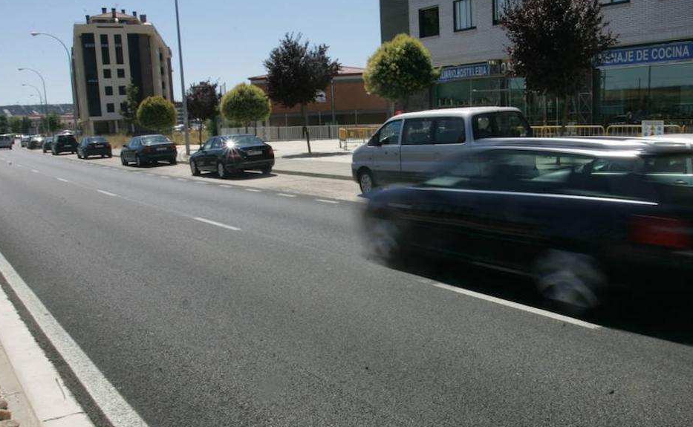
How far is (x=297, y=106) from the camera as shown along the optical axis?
58743mm

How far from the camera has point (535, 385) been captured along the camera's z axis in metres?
4.48

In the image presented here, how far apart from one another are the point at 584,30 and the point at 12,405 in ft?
62.3

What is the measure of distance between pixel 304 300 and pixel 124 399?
2505mm

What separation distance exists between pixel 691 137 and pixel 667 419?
816cm

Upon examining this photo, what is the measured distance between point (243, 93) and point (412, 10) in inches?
430

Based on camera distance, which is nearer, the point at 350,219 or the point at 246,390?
the point at 246,390

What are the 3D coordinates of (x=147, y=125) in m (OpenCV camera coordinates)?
(-17.45, -7.75, 58.69)

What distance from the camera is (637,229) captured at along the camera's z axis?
5589 millimetres

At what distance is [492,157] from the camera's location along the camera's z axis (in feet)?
22.9

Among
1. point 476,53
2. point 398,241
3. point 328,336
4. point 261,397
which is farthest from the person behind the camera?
point 476,53

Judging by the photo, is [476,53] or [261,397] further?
[476,53]

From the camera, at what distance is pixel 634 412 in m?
4.03

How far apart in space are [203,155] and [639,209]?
19.5m

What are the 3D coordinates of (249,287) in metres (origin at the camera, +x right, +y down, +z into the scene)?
(-1.05, 0.80, 7.29)

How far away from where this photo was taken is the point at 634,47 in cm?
2685

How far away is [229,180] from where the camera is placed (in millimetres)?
21685

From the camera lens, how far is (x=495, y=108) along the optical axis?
13.0 meters

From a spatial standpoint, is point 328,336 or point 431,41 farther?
point 431,41

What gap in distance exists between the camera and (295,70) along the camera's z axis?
103 feet

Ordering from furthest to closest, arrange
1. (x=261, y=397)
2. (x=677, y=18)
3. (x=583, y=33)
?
(x=677, y=18) → (x=583, y=33) → (x=261, y=397)

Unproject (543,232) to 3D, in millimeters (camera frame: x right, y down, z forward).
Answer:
(1818, 171, 6253)

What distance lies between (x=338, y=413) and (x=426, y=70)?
2732 cm
